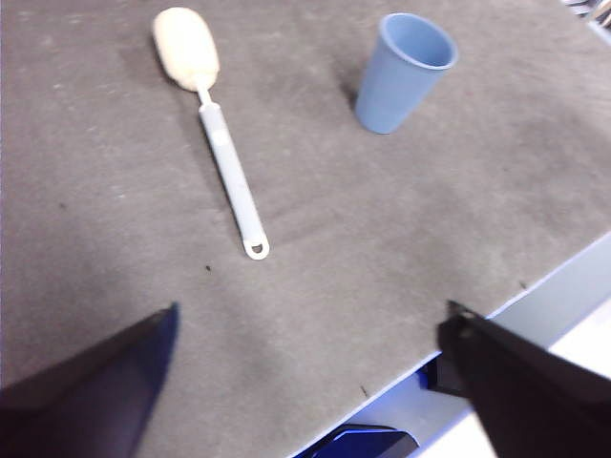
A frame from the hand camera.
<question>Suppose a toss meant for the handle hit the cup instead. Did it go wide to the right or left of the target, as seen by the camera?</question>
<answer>Right</answer>
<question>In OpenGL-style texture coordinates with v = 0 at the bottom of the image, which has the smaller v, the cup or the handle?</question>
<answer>The handle</answer>
